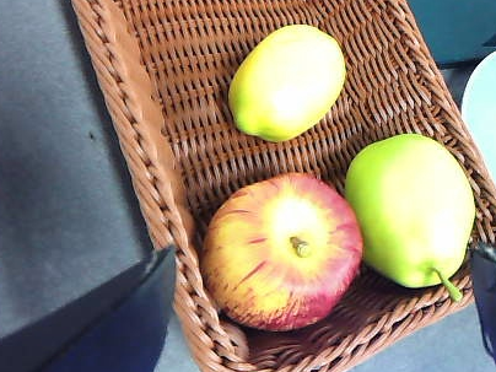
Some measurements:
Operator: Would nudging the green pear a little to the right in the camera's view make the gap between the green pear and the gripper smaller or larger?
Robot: Larger.
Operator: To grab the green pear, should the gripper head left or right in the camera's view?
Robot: Right.
